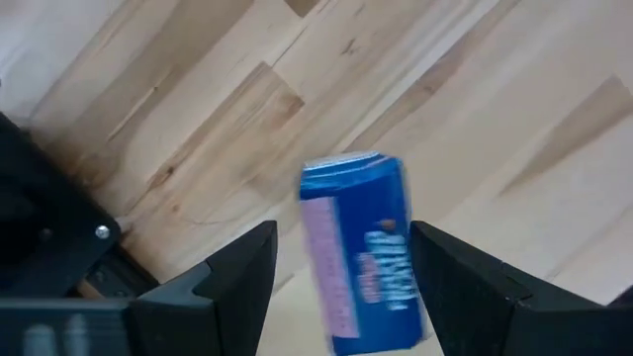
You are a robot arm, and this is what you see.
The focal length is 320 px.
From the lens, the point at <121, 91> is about 9.2 in away.
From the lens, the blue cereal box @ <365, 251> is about 4.6 in away.
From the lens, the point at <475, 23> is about 9.0 in away.
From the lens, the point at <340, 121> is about 9.3 in away.
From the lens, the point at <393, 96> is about 9.2 in away.
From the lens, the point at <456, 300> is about 3.0 in away.
